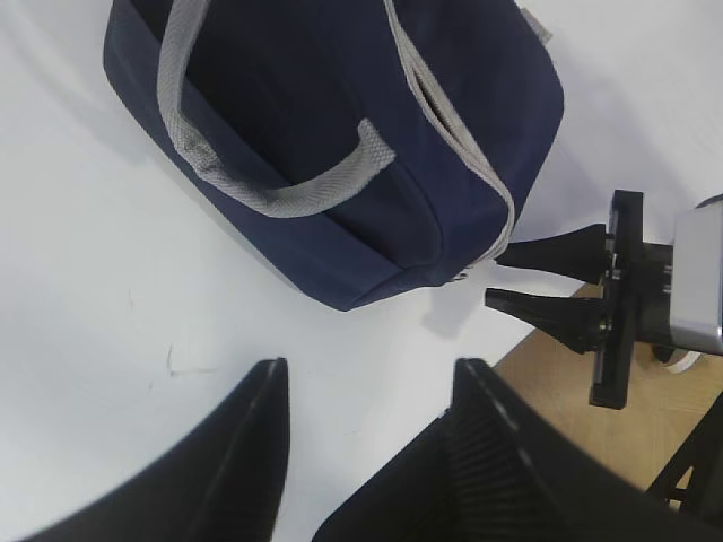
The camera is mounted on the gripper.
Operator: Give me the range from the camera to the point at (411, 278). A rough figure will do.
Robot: 295 millimetres
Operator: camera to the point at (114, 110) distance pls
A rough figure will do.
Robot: 403 millimetres
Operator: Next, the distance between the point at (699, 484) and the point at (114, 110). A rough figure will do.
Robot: 615 millimetres
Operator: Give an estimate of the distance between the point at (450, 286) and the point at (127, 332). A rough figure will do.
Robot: 247 millimetres
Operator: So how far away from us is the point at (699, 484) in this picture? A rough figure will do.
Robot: 539 millimetres
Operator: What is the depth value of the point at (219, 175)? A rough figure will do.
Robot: 286 millimetres
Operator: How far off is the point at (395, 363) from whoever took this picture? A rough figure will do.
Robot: 435 millimetres
